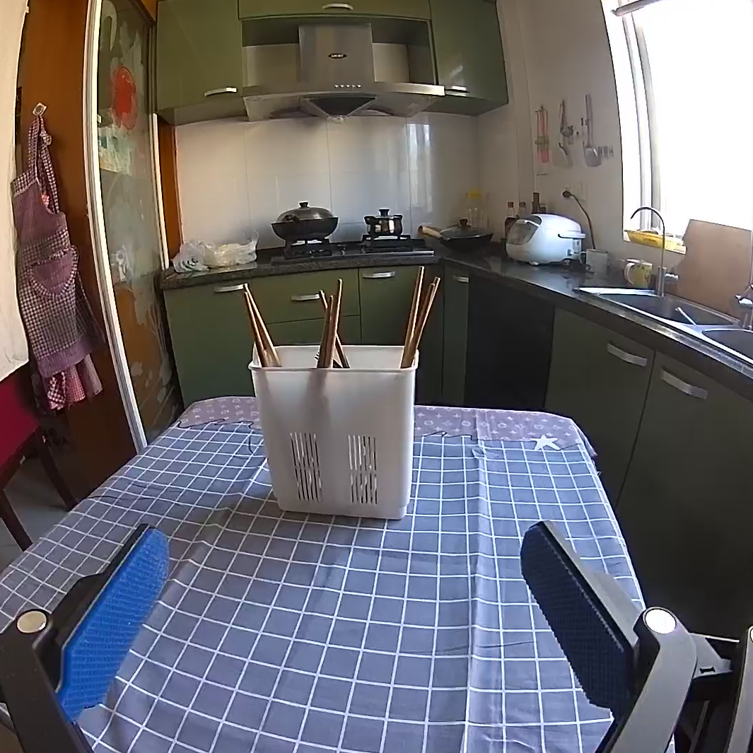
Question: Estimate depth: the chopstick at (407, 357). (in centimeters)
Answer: The chopstick at (407, 357) sits about 37.4 centimeters away.

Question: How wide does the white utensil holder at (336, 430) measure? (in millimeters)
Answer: Probably around 134 millimeters.

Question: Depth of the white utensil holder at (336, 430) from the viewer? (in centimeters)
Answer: 37.5 centimeters from the camera.

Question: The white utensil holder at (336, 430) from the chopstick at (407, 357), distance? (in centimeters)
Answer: About 8.8 centimeters.

